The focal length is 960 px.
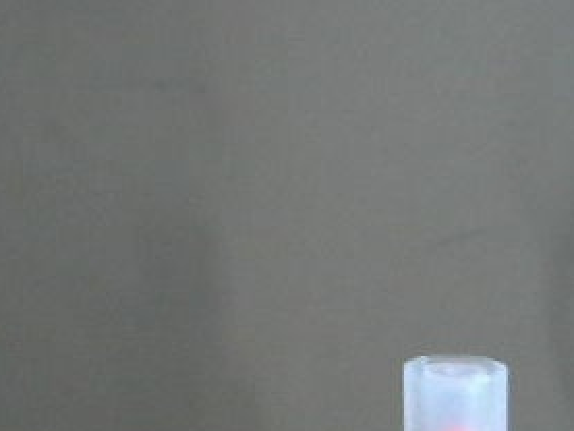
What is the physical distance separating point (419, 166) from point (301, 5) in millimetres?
47

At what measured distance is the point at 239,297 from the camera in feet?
0.739

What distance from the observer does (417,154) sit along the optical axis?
22.6 cm

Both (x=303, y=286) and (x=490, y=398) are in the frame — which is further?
(x=303, y=286)

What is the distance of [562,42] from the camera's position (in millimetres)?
226

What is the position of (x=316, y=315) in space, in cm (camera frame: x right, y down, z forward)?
(0.7, 2.3, 22.5)

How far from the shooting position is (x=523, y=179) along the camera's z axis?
226 millimetres

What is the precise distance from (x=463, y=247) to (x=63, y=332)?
0.304 ft

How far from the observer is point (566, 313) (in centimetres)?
22.6

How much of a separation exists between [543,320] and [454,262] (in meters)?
0.025

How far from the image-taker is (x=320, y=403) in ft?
0.739

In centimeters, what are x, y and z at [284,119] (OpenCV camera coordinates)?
(0.0, -2.3, 22.6)

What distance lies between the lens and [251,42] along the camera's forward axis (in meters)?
0.226

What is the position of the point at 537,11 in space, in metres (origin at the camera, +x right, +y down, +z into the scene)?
(0.061, -0.049, 0.226)

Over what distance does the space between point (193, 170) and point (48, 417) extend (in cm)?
6.3

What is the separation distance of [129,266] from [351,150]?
0.187ft

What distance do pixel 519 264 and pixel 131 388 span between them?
9.3 cm

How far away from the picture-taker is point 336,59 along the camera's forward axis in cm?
22.6

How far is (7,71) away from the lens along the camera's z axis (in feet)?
0.739

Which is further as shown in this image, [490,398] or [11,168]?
[11,168]

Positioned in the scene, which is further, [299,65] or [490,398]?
[299,65]
